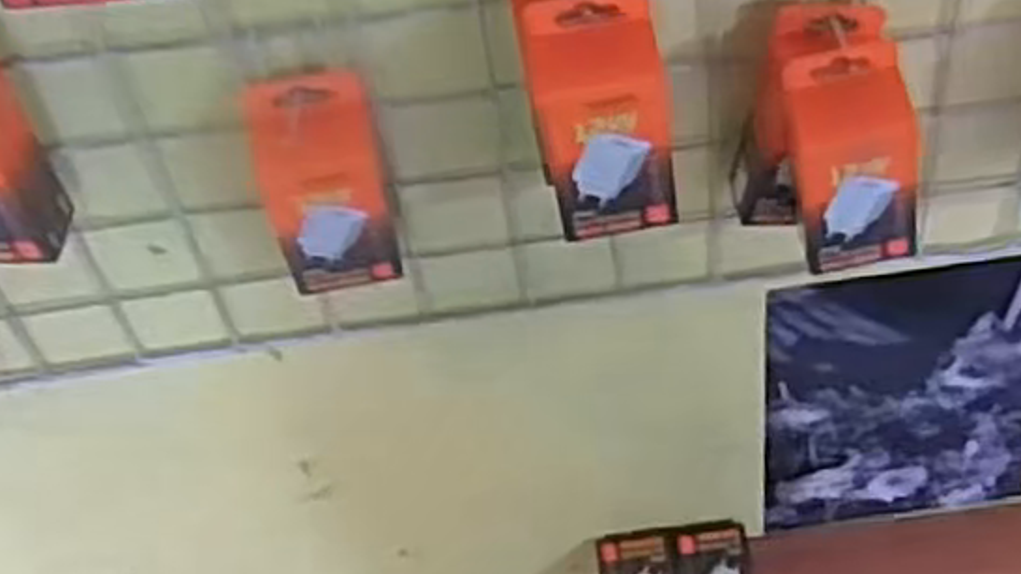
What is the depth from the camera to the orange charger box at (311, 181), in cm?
68.1
